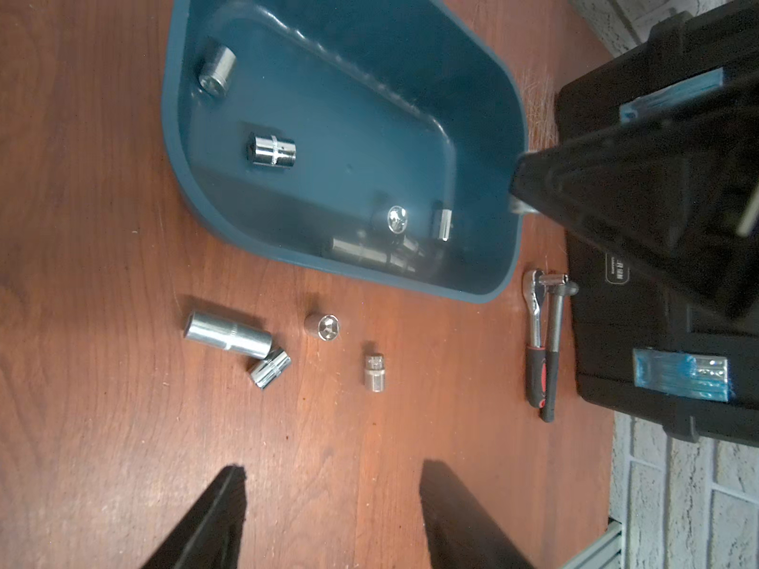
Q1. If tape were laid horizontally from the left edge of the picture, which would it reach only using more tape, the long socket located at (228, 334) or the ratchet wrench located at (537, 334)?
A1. the ratchet wrench

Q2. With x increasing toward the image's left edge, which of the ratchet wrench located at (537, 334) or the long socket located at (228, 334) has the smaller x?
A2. the ratchet wrench

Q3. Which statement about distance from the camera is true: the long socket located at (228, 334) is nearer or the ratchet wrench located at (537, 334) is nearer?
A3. the long socket is nearer

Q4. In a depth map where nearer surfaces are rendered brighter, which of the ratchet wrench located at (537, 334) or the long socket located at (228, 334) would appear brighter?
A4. the long socket

